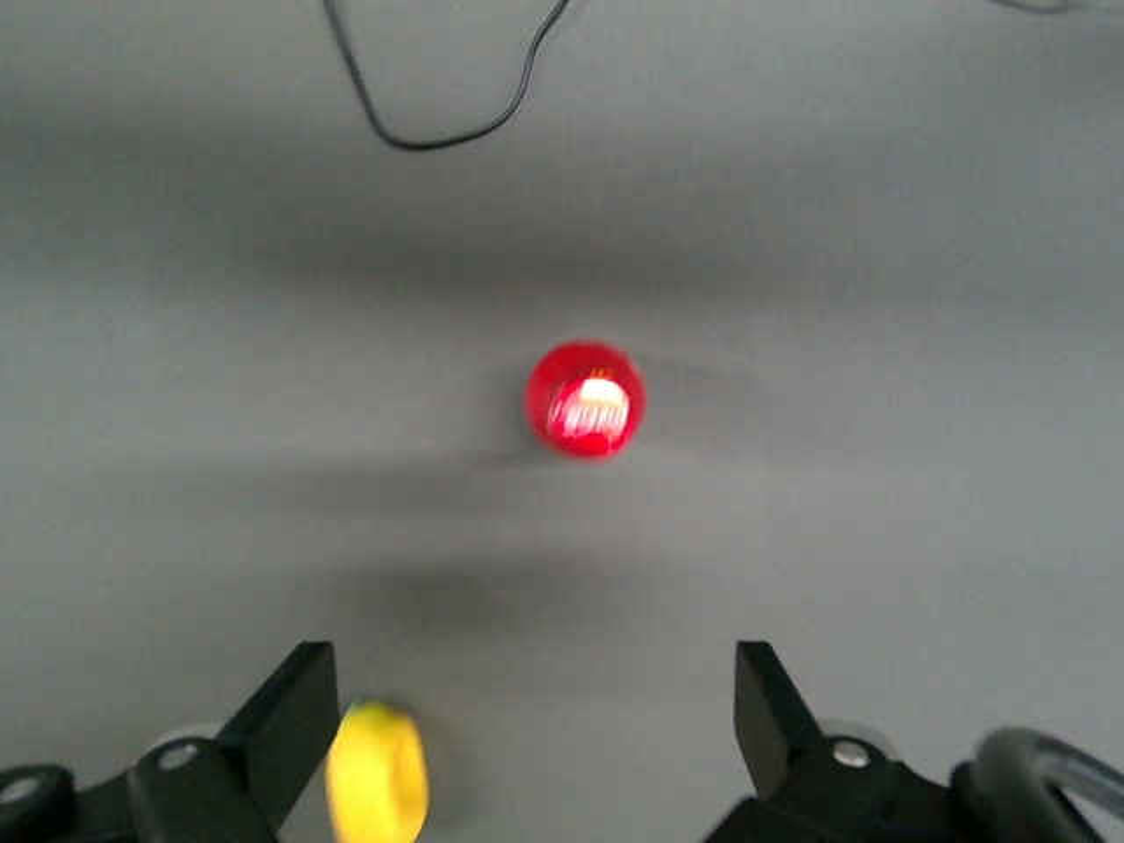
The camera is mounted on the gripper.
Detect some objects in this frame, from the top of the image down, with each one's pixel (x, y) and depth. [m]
1. red ball: [585, 399], 0.294 m
2. yellow object: [376, 789], 0.351 m

